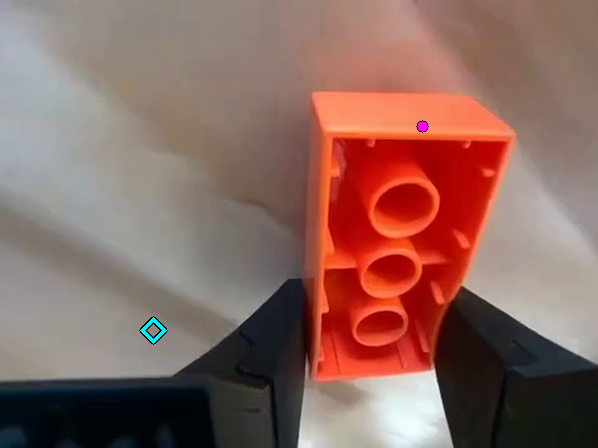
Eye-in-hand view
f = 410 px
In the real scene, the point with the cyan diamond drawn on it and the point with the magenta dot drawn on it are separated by 9 cm, point to point.
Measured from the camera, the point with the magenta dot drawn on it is 6 cm away.
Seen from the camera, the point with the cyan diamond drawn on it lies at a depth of 12 cm.
